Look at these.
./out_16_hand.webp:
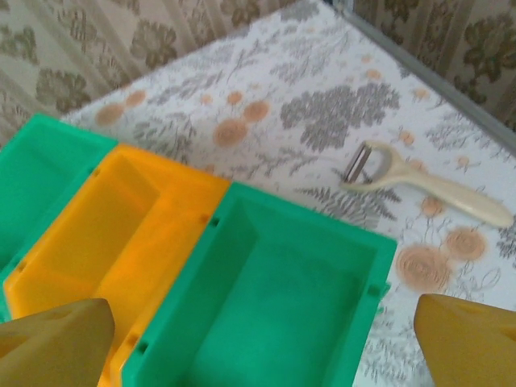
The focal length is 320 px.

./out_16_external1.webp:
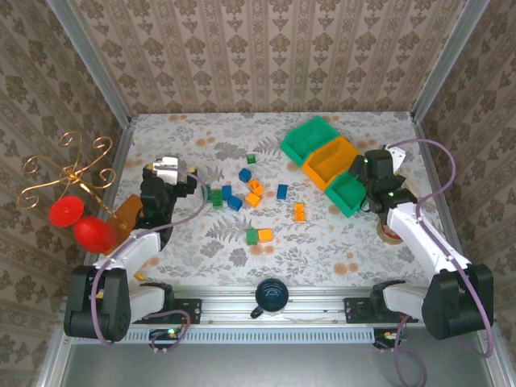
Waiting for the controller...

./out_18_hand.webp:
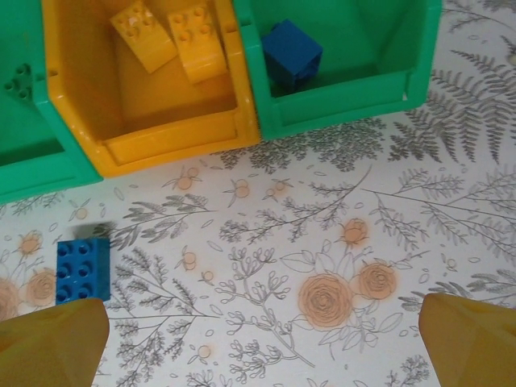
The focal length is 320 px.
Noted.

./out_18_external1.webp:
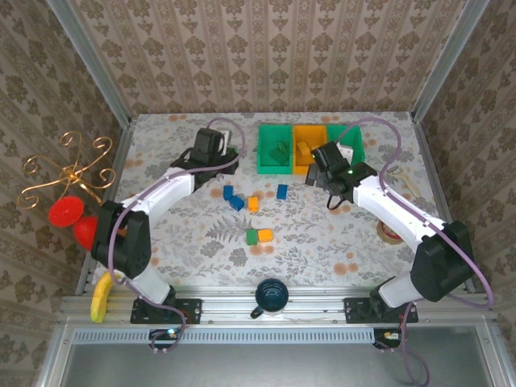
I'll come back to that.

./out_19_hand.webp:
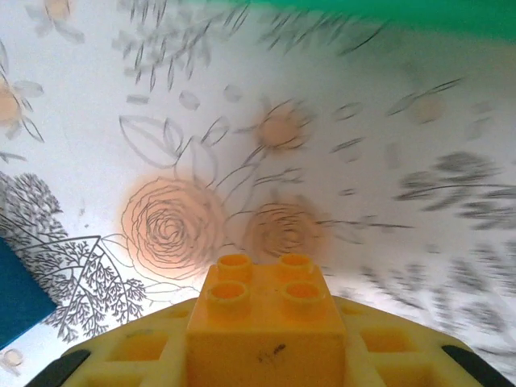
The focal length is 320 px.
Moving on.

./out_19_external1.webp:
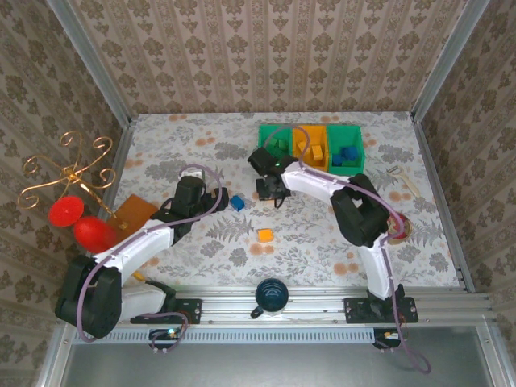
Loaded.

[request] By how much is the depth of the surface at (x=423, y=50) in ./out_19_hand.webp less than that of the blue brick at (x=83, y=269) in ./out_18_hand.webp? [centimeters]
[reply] 12.6 cm
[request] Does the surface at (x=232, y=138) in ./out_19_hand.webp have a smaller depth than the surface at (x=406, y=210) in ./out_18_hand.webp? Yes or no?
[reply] yes
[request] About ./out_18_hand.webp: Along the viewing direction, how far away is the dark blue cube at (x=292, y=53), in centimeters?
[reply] 23.2 cm
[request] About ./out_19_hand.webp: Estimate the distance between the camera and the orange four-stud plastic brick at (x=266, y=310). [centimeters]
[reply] 7.2 cm
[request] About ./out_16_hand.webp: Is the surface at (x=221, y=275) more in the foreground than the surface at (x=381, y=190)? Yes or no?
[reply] yes
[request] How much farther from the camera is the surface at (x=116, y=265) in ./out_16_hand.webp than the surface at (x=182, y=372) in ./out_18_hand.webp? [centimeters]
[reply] 7.4 cm
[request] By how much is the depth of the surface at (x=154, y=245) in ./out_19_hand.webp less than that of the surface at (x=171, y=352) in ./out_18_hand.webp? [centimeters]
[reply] 11.4 cm
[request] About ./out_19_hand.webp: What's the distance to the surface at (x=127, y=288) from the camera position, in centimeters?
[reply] 12.3 cm
